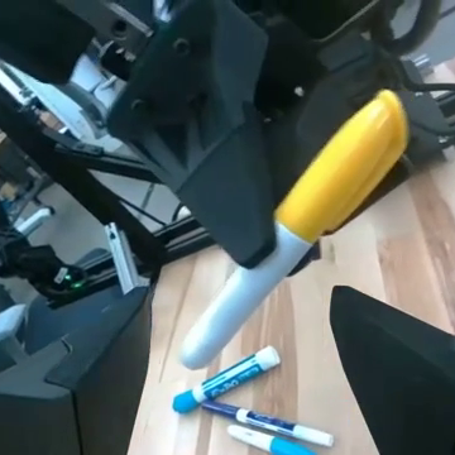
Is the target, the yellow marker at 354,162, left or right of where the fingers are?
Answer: Right
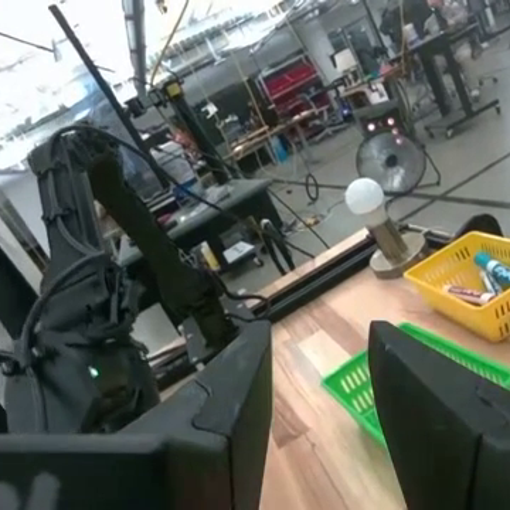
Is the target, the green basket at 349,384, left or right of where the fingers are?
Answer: Right
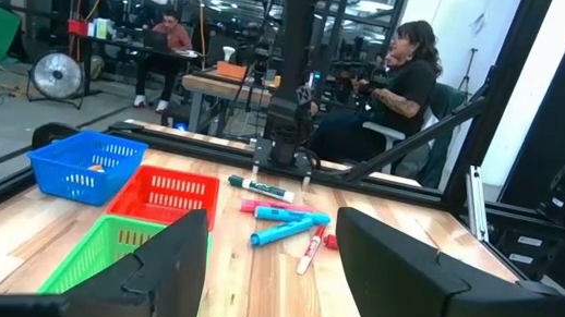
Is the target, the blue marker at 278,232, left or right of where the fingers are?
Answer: Right
